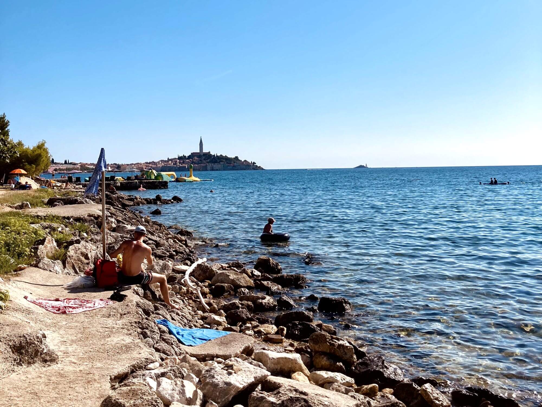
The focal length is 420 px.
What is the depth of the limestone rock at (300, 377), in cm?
621.1
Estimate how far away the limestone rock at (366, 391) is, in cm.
647.7
